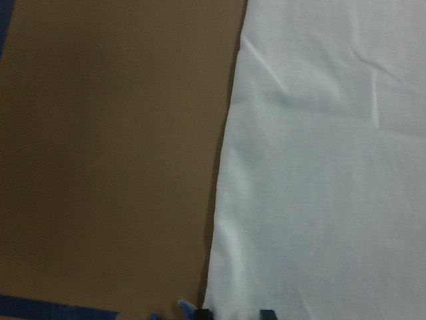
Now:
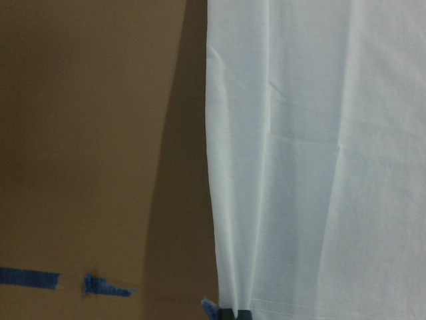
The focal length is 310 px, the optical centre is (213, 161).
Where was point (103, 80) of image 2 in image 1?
[166, 68]
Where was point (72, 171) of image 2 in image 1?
[131, 181]
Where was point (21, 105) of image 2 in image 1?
[71, 102]
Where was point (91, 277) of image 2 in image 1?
[155, 315]
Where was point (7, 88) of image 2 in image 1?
[55, 81]
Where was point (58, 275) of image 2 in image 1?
[116, 313]
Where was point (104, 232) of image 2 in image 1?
[170, 258]
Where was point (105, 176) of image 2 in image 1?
[171, 187]
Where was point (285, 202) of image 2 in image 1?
[402, 220]
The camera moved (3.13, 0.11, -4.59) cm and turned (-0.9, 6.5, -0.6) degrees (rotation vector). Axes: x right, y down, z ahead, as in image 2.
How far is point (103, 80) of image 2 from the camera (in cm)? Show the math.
In image 1: (166, 68)
Lens distortion: small
Corrected for the turn = (166, 68) rotated by (0.9, -6.5, 0.6) degrees = (130, 60)
Disparity in x = 130 - 103 = 27 px
Pixels from centre = 130 - 213 = -83 px
Depth = (focal length × move right - pixels from centre × move ahead) / disparity = (310 × 3.13 - (-83) × (-4.59)) / 27 = (970.3 - 380.97) / 27 = 589.33 / 27 = 21.8 cm
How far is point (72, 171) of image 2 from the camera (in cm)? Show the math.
In image 1: (131, 181)
Lens distortion: small
Corrected for the turn = (131, 181) rotated by (0.9, -6.5, 0.6) degrees = (92, 176)
Disparity in x = 92 - 72 = 20 px
Pixels from centre = 92 - 213 = -121 px
Depth = (focal length × move right - pixels from centre × move ahead) / disparity = (310 × 3.13 - (-121) × (-4.59)) / 20 = (970.3 - 555.39) / 20 = 414.91 / 20 = 20.7 cm
